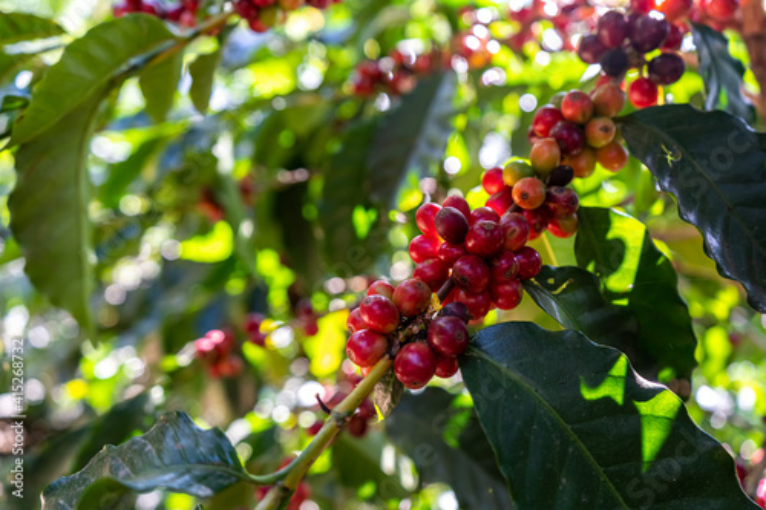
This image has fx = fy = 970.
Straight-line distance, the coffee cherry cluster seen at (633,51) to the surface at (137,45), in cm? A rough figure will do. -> 22
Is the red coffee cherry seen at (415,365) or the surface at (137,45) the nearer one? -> red coffee cherry seen at (415,365)
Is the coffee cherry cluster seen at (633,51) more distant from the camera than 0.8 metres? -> No
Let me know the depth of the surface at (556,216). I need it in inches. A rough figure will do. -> 15
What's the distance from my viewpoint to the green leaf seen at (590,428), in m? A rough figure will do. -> 0.30
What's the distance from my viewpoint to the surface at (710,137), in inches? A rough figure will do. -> 14
